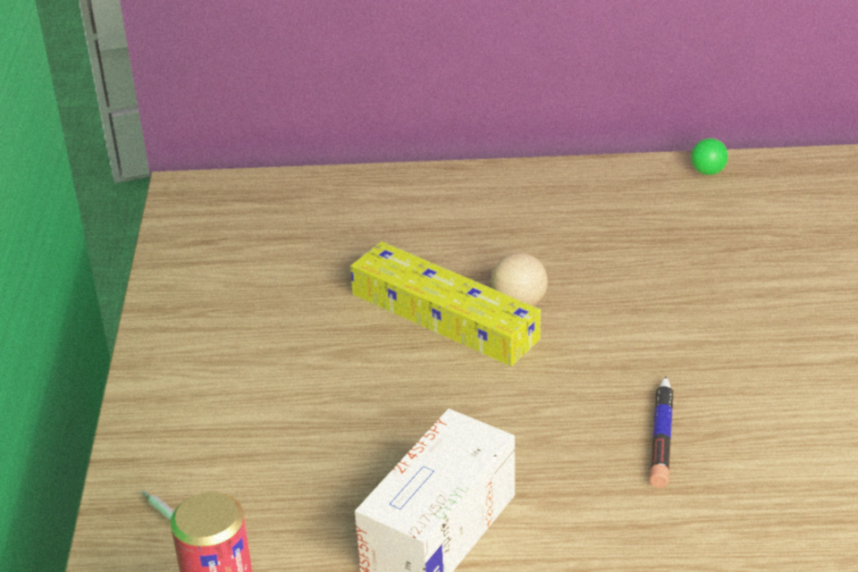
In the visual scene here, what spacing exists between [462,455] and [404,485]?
0.06 meters

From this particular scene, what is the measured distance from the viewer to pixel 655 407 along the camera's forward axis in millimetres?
1375

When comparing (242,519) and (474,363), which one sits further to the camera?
(474,363)

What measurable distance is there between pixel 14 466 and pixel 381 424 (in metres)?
0.36

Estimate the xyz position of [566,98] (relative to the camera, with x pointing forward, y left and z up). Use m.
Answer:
(1.719, -0.152, 0.208)

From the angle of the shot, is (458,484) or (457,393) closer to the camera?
(458,484)

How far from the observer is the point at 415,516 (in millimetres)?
1200

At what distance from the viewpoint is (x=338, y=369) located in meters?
1.45

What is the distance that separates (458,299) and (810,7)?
52.7cm

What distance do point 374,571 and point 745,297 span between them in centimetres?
49.7

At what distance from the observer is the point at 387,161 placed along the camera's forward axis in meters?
1.76

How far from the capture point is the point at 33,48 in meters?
1.59

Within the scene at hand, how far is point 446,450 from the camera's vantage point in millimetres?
1256

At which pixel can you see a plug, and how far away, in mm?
[159,505], 1304 mm

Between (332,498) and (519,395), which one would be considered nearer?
(332,498)

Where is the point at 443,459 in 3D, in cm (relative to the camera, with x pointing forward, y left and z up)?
(124.7, -1.2, -14.0)

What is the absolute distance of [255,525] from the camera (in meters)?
1.29

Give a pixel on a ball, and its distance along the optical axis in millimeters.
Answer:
(709,156), 1654 millimeters

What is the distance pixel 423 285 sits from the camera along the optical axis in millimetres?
1483
